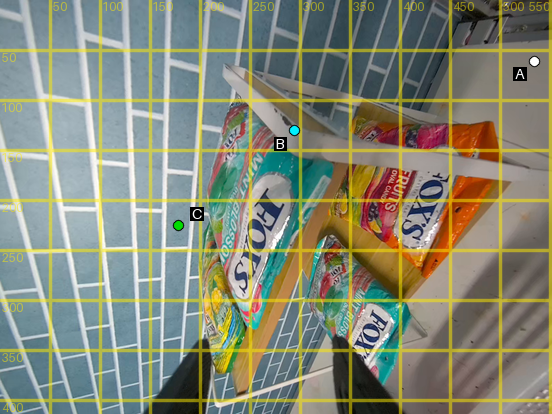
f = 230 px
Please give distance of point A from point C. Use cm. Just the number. 52.5
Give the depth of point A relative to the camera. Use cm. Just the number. 31.6
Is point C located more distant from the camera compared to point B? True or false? True
